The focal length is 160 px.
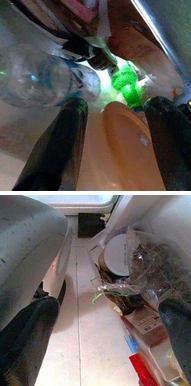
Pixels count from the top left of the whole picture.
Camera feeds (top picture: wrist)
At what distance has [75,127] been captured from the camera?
7.0cm

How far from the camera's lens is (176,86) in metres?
0.37

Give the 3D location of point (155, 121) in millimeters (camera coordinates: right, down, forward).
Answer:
(32, 14, 84)

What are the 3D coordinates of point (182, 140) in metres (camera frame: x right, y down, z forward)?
(0.033, 0.017, 0.060)

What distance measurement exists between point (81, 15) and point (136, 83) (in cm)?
19.4

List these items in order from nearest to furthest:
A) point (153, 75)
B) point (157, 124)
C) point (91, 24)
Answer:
point (157, 124), point (91, 24), point (153, 75)

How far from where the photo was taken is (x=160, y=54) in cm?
29.5

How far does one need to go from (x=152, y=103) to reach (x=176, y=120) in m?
0.02

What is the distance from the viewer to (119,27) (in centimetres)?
27.0

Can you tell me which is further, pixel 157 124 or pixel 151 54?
pixel 151 54

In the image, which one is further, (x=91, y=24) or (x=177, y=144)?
(x=91, y=24)

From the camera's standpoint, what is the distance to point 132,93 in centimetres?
36.1

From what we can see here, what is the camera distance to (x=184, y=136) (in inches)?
2.40

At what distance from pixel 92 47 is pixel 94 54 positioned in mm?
27

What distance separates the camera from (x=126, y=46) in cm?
29.2

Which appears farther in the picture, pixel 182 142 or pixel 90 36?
pixel 90 36

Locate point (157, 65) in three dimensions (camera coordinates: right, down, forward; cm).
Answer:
(12.9, -6.3, 33.0)

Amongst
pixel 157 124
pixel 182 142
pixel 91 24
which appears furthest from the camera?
pixel 91 24

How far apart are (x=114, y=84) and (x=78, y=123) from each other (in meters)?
0.32

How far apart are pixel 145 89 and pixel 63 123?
0.32 m

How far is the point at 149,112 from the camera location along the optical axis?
0.09m

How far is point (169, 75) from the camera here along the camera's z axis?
0.35m

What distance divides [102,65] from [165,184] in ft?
0.98
